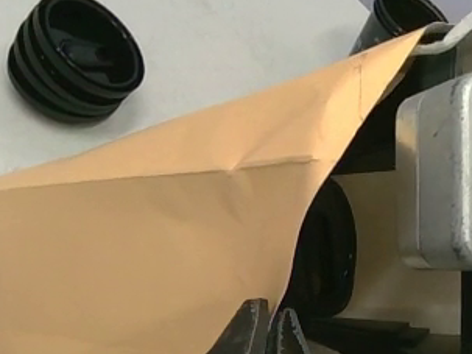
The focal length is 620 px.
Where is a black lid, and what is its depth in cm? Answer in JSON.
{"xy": [77, 63], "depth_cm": 46.1}
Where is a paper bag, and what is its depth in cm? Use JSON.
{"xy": [77, 279], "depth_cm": 21.3}
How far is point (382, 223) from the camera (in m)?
0.295
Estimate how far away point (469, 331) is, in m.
0.142
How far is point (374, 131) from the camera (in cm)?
24.8
